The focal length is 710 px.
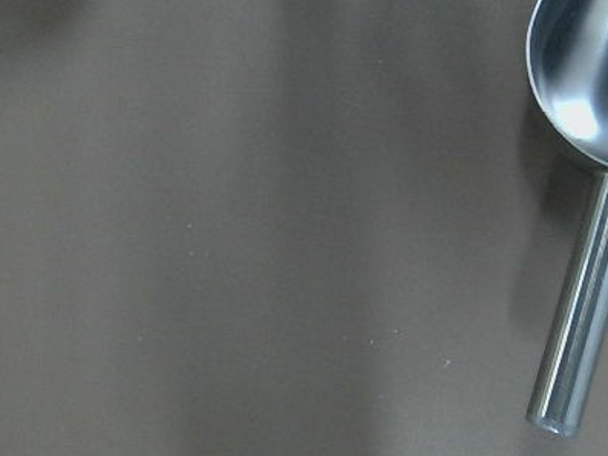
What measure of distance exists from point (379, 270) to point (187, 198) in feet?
0.294

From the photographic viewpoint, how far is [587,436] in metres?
0.287

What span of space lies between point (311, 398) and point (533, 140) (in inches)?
5.73

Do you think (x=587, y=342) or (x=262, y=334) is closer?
(x=587, y=342)

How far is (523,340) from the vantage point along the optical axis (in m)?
0.292

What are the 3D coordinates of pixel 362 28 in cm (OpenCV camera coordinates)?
(2.5, -8.6, 30.3)

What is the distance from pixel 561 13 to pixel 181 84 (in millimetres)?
162

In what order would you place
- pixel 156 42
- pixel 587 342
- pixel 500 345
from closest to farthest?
pixel 587 342
pixel 500 345
pixel 156 42

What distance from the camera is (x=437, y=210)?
0.298m

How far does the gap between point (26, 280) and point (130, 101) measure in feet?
0.303

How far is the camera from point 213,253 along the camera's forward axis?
1.032 ft

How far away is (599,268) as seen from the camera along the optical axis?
241mm

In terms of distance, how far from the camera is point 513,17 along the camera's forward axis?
11.51 inches

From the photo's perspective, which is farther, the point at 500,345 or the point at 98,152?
the point at 98,152

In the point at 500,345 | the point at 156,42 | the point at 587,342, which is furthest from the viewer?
the point at 156,42

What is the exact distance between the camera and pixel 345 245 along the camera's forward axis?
305 millimetres

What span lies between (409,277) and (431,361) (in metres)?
0.037

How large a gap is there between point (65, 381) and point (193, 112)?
0.433ft

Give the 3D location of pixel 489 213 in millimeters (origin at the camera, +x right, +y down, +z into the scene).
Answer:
(78, -6, 294)

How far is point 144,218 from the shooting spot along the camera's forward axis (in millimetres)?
320

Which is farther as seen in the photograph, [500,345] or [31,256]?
[31,256]

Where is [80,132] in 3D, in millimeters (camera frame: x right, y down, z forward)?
(-99, -43, 325)

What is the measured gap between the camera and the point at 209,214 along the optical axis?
315 millimetres
